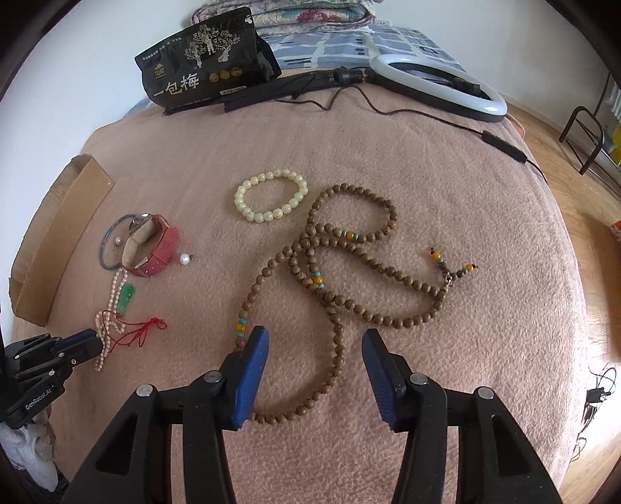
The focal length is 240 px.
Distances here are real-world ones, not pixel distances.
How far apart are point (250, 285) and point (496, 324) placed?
17.9 centimetres

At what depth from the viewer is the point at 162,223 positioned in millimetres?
178

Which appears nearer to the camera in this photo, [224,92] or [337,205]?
[337,205]

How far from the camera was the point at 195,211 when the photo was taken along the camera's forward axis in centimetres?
19.7

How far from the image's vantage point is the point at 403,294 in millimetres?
147

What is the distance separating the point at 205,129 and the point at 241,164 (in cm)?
12.5

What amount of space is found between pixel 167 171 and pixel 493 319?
35.6cm

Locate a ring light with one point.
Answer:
(439, 85)

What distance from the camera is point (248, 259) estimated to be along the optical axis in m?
0.17

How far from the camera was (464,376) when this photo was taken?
0.12 metres

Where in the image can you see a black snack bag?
(206, 74)

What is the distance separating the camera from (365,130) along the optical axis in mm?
222

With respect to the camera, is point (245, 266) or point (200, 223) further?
point (200, 223)

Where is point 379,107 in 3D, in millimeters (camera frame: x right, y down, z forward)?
(85, -204, 243)

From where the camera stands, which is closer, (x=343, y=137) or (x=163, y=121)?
(x=343, y=137)

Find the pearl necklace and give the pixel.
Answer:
(111, 322)

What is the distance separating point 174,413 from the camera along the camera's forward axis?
6.0 centimetres

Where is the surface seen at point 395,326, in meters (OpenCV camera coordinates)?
(0.050, 0.035, 0.135)

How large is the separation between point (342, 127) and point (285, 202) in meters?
0.12

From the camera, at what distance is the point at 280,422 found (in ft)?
0.40

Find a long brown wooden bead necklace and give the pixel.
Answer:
[349, 268]
